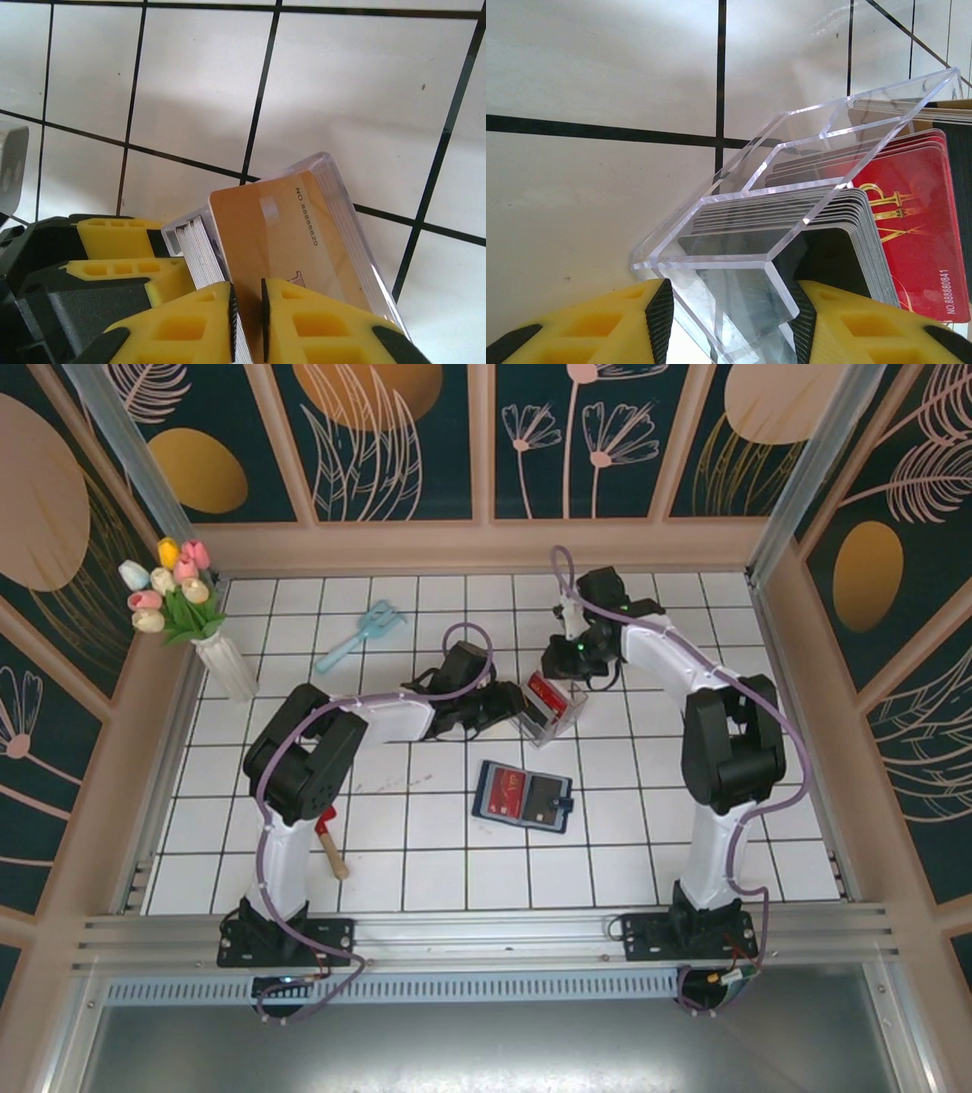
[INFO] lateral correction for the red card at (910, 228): right
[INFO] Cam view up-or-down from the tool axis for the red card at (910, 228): up
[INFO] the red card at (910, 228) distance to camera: 0.10 metres
